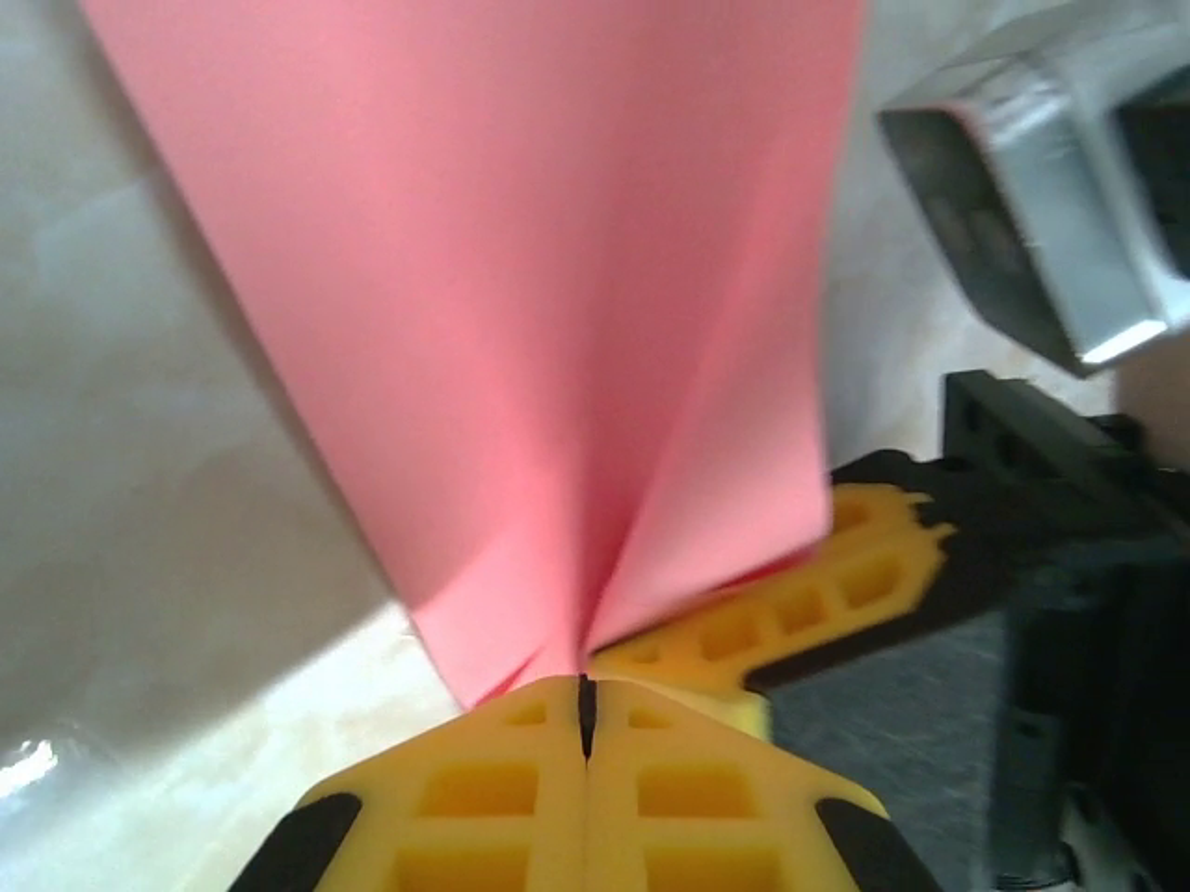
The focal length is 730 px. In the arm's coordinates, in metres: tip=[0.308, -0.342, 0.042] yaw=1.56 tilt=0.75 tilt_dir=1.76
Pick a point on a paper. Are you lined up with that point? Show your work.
Paper: pixel (560, 279)
Where the gripper would land if it went straight down: (462, 626)
Error right in the picture ~ 0.019 m
Error up in the picture ~ 0.052 m
Picture right, in the arm's axes = (cos(yaw), sin(yaw)) = (cos(1.56), sin(1.56)) = (0.011, 1.000)
Picture up, in the arm's axes = (-sin(yaw), cos(yaw)) = (-1.000, 0.011)
Move = error right * picture right + error up * picture up = 0.019 * (0.011, 1.000) + 0.052 * (-1.000, 0.011) = (-0.052, 0.020) m
New position = tip + move = (0.308, -0.342) + (-0.052, 0.020) = (0.256, -0.322) m
Distance to move = sqrt((-0.052)**2 + 0.020**2) = 0.056 m
Lined up (within 0.02 m)? 0.056 >= 0.02, so no
